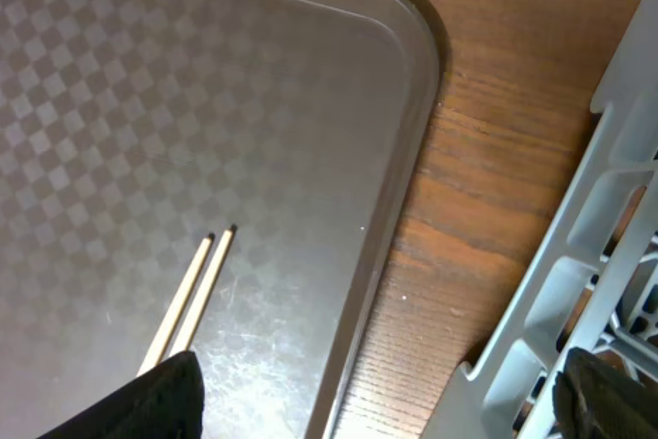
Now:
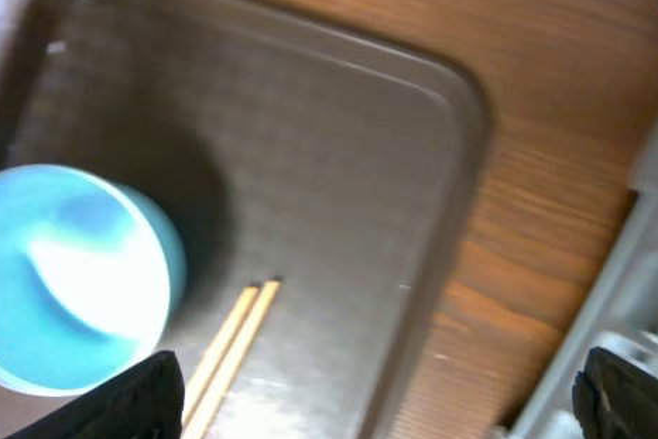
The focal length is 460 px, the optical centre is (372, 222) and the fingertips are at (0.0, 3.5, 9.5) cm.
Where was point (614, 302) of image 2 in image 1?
[572, 228]
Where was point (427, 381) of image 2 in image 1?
[391, 323]
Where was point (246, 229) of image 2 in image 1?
[198, 179]
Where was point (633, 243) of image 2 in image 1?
[589, 165]
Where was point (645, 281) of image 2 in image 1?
[601, 203]
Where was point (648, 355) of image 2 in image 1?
[598, 275]
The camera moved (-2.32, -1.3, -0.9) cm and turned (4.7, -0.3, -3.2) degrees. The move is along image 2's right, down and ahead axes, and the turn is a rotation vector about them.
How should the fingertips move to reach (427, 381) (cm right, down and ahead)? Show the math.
In image 1: (391, 323)
Lens distortion: small
Corrected for the turn = (391, 323) rotated by (-4.7, 0.3, 3.2) degrees = (387, 364)
Parallax in x = 387 - 427 = -40 px
Pixels from centre = 387 - 372 = 15 px
Depth = (focal length * move right - pixels from centre * move ahead) / parallax = (460 * (-2.32) - 15 * (-0.9)) / (-40) = (-1067.2 - (-13.5)) / (-40) = -1053.7 / (-40) = 26.3 cm
Right of the camera = (x - centre x) * depth / focal length = (427 - 372) * 26.3 / 460 = 3.1 cm
Down from the camera = (y - centre y) * depth / focal length = (381 - 222) * 26.3 / 460 = 9.1 cm
Offset = (right, down, depth) - fingertips = (3.1, 9.1, 26.3) - (0.0, 3.5, 9.5) = (3.1, 5.6, 16.8) cm
Between the fingers? no
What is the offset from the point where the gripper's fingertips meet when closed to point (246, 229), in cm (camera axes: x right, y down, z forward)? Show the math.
In image 1: (198, 179)
Lens distortion: small
Corrected for the turn = (198, 179) rotated by (-4.7, 0.3, 3.2) degrees = (203, 207)
Parallax in x = 203 - 246 = -43 px
Pixels from centre = 203 - 372 = -169 px
Depth = (focal length * move right - pixels from centre * move ahead) / parallax = (460 * (-2.32) - (-169) * (-0.9)) / (-43) = (-1067.2 - 152.1) / (-43) = -1219.3 / (-43) = 28.4 cm
Right of the camera = (x - centre x) * depth / focal length = (246 - 372) * 28.4 / 460 = -7.8 cm
Down from the camera = (y - centre y) * depth / focal length = (229 - 222) * 28.4 / 460 = 0.4 cm
Offset = (right, down, depth) - fingertips = (-7.8, 0.4, 28.4) - (0.0, 3.5, 9.5) = (-7.8, -3.1, 18.9) cm
Between the fingers? no
